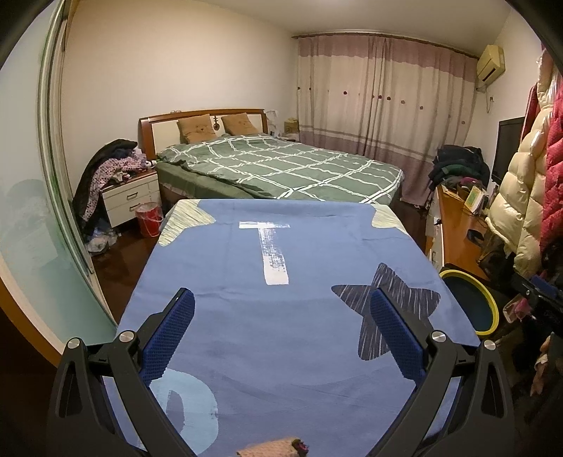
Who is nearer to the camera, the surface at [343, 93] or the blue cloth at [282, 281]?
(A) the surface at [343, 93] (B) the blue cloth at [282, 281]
B
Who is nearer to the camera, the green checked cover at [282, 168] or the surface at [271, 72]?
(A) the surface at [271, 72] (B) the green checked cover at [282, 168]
B
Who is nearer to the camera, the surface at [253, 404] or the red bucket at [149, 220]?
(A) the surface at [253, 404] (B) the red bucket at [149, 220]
A
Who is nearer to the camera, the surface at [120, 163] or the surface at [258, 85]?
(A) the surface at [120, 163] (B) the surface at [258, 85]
A
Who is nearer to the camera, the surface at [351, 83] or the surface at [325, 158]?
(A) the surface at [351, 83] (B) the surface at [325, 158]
B
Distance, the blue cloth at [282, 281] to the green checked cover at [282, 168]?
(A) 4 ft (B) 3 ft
A
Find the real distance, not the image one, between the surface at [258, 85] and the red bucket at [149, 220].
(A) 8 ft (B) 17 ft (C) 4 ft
A
